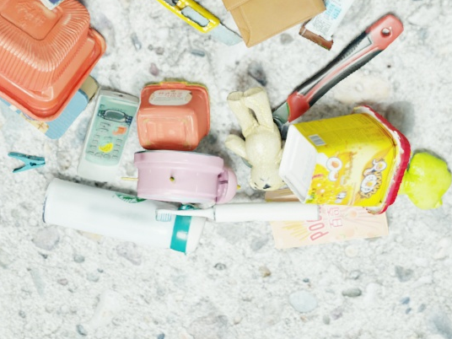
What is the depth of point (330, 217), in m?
1.04
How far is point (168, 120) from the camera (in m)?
0.96
